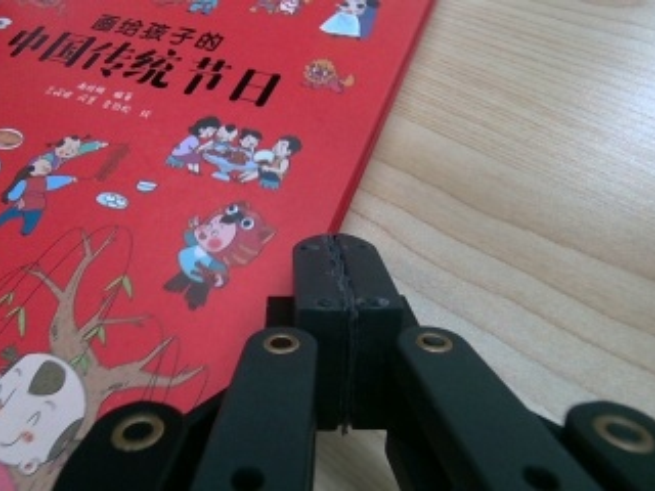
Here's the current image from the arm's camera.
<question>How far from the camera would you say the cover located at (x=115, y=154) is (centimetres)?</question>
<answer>Approximately 11.3 centimetres.</answer>
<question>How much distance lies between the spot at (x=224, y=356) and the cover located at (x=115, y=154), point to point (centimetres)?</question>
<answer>Looks like 6.5 centimetres.</answer>
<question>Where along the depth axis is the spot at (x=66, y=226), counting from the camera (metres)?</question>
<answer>I'd estimate 0.098 metres.</answer>
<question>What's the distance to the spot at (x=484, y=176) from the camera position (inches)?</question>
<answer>I'd estimate 5.1 inches.</answer>
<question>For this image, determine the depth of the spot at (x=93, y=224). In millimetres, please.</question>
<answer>98 millimetres from the camera.</answer>
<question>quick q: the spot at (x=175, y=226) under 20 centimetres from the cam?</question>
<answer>Yes.</answer>
